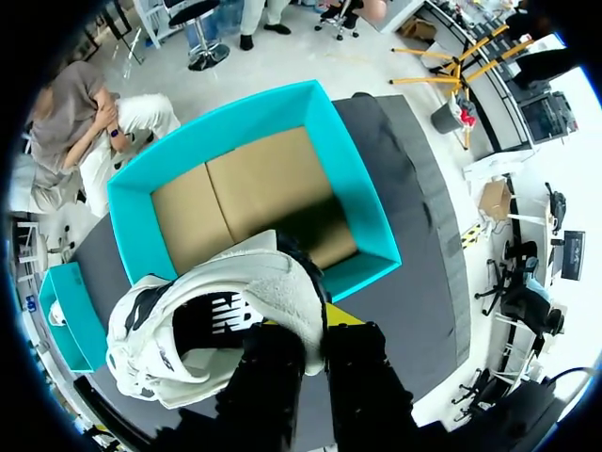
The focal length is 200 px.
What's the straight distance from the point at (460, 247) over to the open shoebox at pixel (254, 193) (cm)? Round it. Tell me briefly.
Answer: Around 55 cm, point to point.
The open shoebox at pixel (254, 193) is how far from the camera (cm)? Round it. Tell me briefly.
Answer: Roughly 35 cm.
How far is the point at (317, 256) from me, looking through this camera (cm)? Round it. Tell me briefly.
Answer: Roughly 37 cm from the viewpoint.
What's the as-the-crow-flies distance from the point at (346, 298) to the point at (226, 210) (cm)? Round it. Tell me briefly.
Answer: 29 cm
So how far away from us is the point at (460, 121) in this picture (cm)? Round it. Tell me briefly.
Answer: 106 cm, roughly.
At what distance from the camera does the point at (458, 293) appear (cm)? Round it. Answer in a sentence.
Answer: It's 46 cm away.
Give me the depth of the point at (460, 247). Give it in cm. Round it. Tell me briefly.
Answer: Maybe 46 cm.
